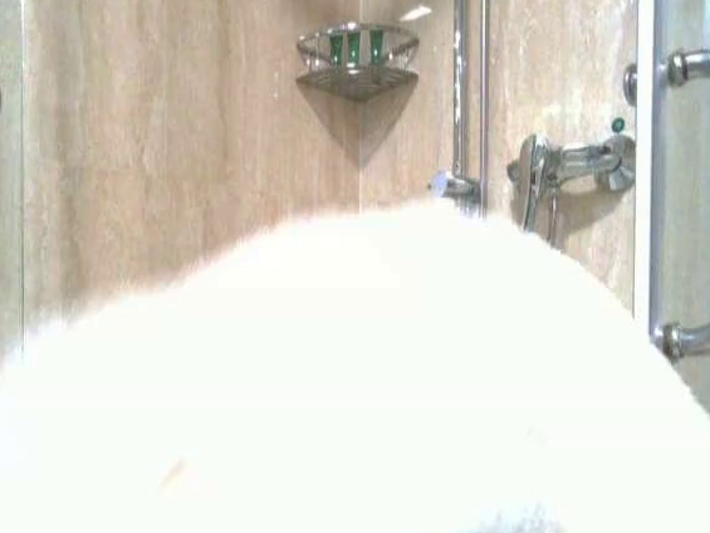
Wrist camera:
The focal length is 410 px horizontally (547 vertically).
- camera-to-surface at x=50, y=194 distance: 73.2 cm
- camera-to-surface at x=318, y=111 distance: 111.0 cm
- camera-to-surface at x=515, y=210 distance: 81.6 cm
- camera-to-surface at x=240, y=37 distance: 97.6 cm
- camera-to-surface at x=97, y=234 distance: 78.0 cm
- camera-to-surface at x=700, y=48 distance: 29.8 cm
- the surface at x=490, y=0 depth estimate: 86.7 cm
